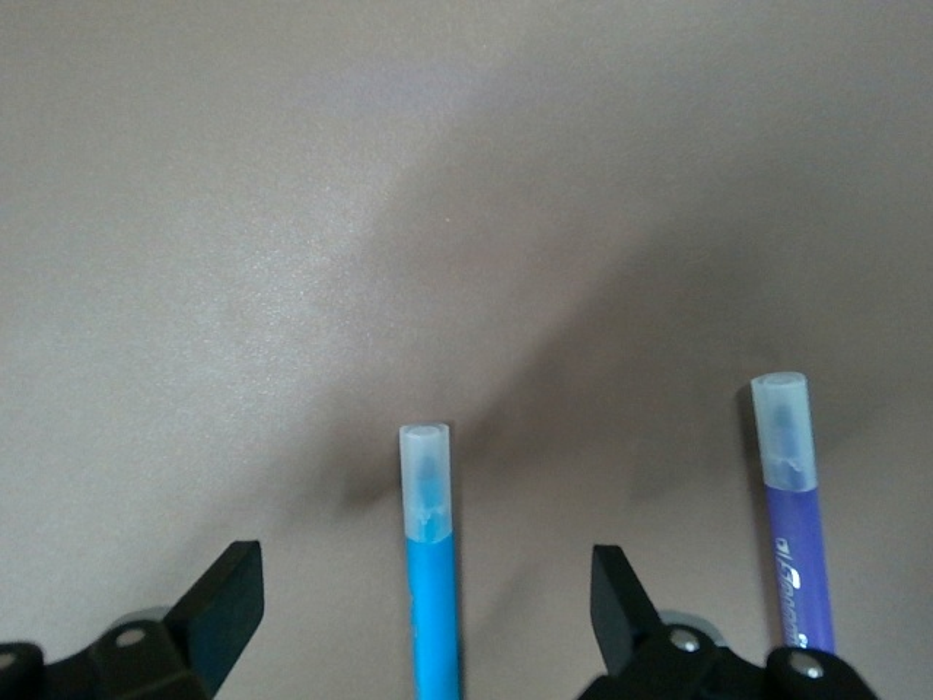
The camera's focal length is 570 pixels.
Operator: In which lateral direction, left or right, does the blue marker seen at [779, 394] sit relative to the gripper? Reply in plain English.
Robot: Should be right.
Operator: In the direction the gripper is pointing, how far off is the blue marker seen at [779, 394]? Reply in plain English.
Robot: About 13 mm along the axis.
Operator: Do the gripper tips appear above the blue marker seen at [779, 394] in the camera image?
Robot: No.
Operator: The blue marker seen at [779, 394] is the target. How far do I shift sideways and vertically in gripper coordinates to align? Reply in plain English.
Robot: The gripper should go 106 mm right and 45 mm up.
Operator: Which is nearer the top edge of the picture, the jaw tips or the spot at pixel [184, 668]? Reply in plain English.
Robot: The jaw tips are closer to the top edge than the spot at pixel [184, 668].
